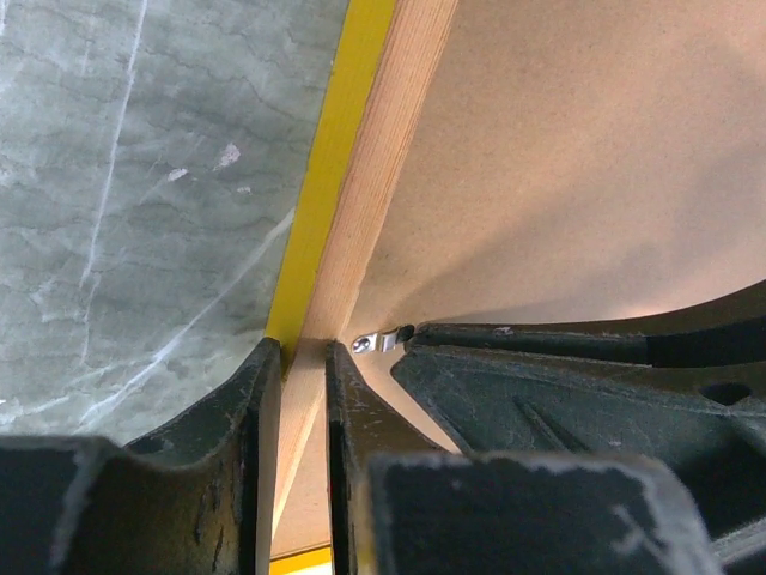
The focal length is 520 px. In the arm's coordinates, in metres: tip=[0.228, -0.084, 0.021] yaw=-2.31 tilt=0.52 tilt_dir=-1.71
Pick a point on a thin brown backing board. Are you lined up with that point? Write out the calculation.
Thin brown backing board: pixel (618, 179)
Where the gripper would land: (300, 343)
Gap right in the picture ~ 0.126 m
Gap up in the picture ~ 0.028 m
Picture right, in the arm's axes = (cos(yaw), sin(yaw)) = (cos(-2.31), sin(-2.31)) = (-0.674, -0.739)
Picture up, in the arm's axes = (-sin(yaw), cos(yaw)) = (0.739, -0.674)
Move = gap right * picture right + gap up * picture up = 0.126 * (-0.674, -0.739) + 0.028 * (0.739, -0.674) = (-0.064, -0.112) m
Goal = tip + move = (0.228, -0.084) + (-0.064, -0.112) = (0.164, -0.196) m
Distance to move = sqrt((-0.064)**2 + (-0.112)**2) = 0.129 m
Lined up (within 0.02 m)? 0.129 >= 0.02, so no
